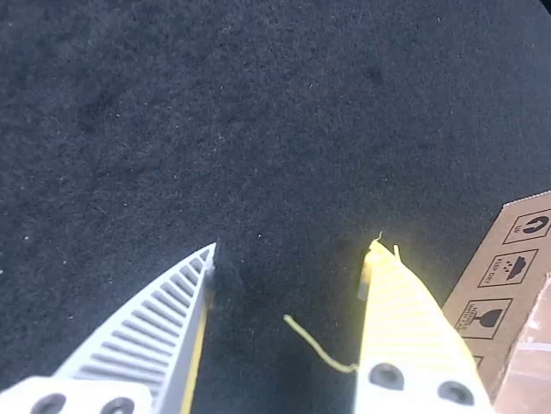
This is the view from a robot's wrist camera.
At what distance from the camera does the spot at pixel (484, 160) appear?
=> 0.235 m.
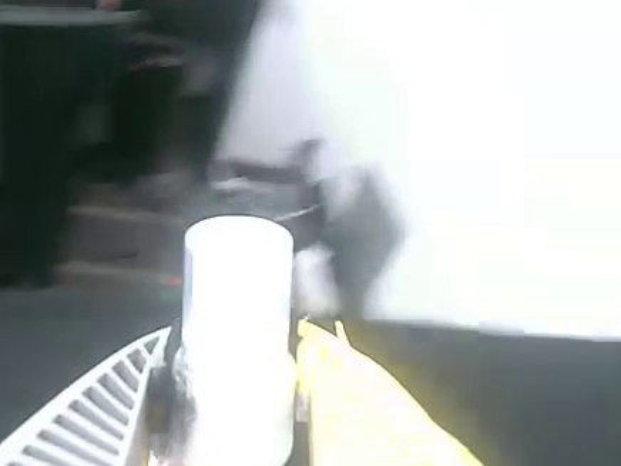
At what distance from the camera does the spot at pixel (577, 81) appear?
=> 1.004 m.
